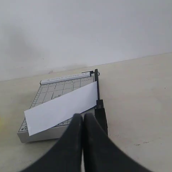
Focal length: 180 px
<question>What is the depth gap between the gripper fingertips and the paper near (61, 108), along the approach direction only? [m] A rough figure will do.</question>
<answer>0.28 meters</answer>
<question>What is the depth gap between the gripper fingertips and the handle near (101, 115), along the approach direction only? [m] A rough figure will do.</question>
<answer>0.20 meters</answer>
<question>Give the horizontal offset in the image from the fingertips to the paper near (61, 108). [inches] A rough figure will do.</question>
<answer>2 inches left</answer>
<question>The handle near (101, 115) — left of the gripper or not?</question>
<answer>nope</answer>
